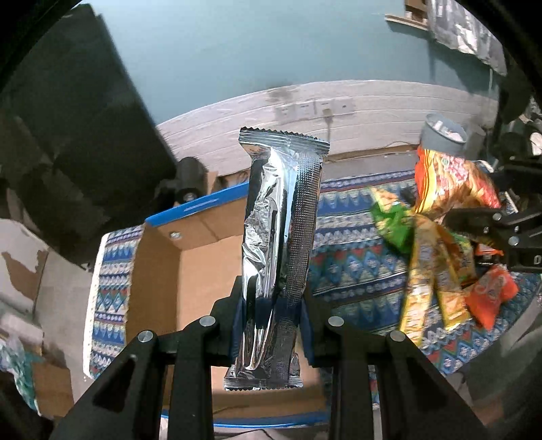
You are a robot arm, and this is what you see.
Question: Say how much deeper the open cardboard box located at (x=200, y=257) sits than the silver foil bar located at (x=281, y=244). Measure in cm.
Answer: 29.3 cm

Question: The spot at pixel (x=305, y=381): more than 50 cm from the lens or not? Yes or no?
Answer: no

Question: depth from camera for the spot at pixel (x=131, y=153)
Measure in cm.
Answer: 58.7 cm

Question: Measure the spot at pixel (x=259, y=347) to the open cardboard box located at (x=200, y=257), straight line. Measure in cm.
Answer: 31.8 cm

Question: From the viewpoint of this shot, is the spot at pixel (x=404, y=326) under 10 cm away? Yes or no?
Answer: no

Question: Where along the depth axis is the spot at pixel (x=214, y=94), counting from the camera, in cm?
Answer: 67.1 cm

